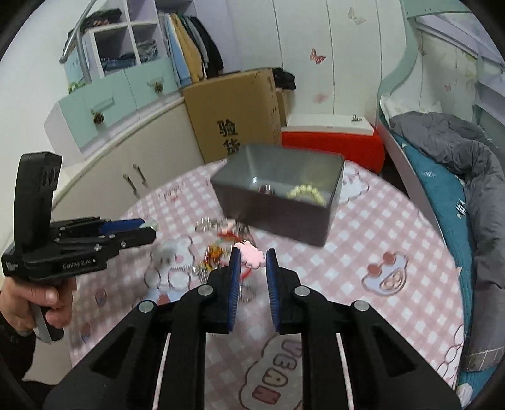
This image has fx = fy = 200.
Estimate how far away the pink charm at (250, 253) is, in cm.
13.8
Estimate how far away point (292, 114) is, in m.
1.443
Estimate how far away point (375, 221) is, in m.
0.215
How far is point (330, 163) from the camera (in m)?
0.230
